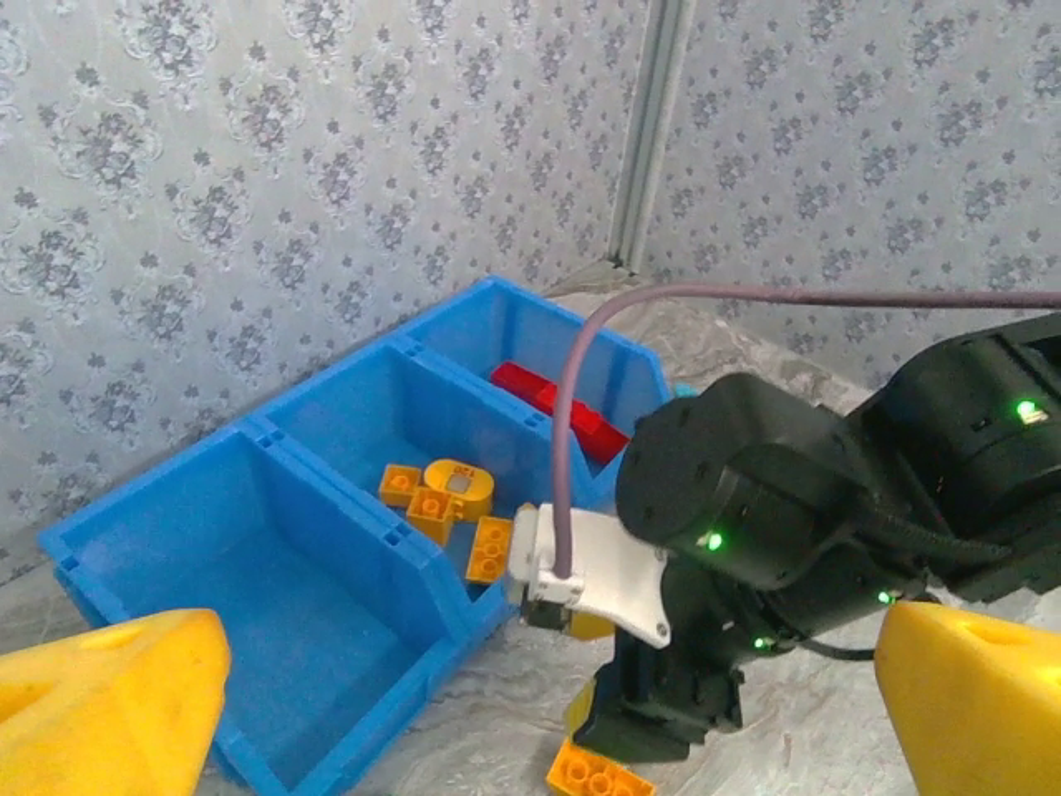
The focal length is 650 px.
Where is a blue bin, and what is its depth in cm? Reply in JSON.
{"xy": [259, 526], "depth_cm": 55.0}
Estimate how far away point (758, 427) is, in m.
0.21
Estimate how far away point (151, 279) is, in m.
0.50
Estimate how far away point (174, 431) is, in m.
0.58
